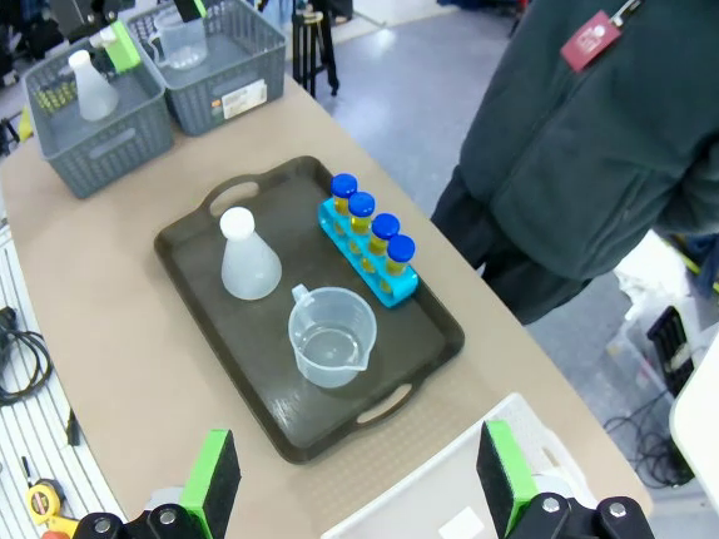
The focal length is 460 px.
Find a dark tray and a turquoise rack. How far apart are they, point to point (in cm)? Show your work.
Dark tray: pixel (305, 418), depth ≈ 56.1 cm
Turquoise rack: pixel (391, 288), depth ≈ 58.8 cm
Offset in the image plane ≈ 19.7 cm
Depth offset = 58.8 − 56.1 = 2.7 cm
Distance = √(offset in the image plane² + depth offset²) = √(19.7² + 2.7²) = 19.9 cm
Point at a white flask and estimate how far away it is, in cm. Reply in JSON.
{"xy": [252, 266], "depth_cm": 56.0}
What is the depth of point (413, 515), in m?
0.527
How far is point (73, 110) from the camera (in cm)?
74.3
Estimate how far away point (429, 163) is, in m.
1.906
